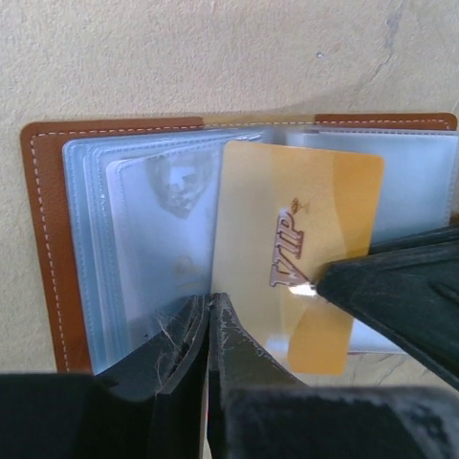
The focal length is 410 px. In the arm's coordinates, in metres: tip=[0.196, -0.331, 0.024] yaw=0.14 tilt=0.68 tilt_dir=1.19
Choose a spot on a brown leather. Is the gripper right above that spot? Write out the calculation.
Brown leather: at (46, 136)
Where the gripper would land: (196, 288)
Offset right in the picture: about -0.048 m
Offset up in the picture: about 0.058 m
Picture right, in the arm's axes = (cos(yaw), sin(yaw)) = (cos(0.14), sin(0.14)) = (0.990, 0.140)
Picture up, in the arm's axes = (-sin(yaw), cos(yaw)) = (-0.140, 0.990)
Move = offset right * picture right + offset up * picture up = -0.048 * (0.990, 0.140) + 0.058 * (-0.140, 0.990) = (-0.056, 0.051) m
New position = tip + move = (0.196, -0.331) + (-0.056, 0.051) = (0.140, -0.280) m
Distance to move = sqrt((-0.056)^2 + 0.051^2) = 0.076 m
Lined up (within 0.02 m)? 0.076 >= 0.02, so no
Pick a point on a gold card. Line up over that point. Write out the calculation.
Gold card: at (299, 193)
Where the gripper would land: (196, 288)
Offset right in the picture: about 0.029 m
Offset up in the picture: about 0.039 m
Picture right, in the arm's axes = (cos(yaw), sin(yaw)) = (cos(0.14), sin(0.14)) = (0.990, 0.140)
Picture up, in the arm's axes = (-sin(yaw), cos(yaw)) = (-0.140, 0.990)
Move = offset right * picture right + offset up * picture up = 0.029 * (0.990, 0.140) + 0.039 * (-0.140, 0.990) = (0.023, 0.043) m
New position = tip + move = (0.196, -0.331) + (0.023, 0.043) = (0.219, -0.288) m
Distance to move = sqrt(0.023^2 + 0.043^2) = 0.049 m
Already lined up (within 0.02 m)? 0.049 >= 0.02, so no
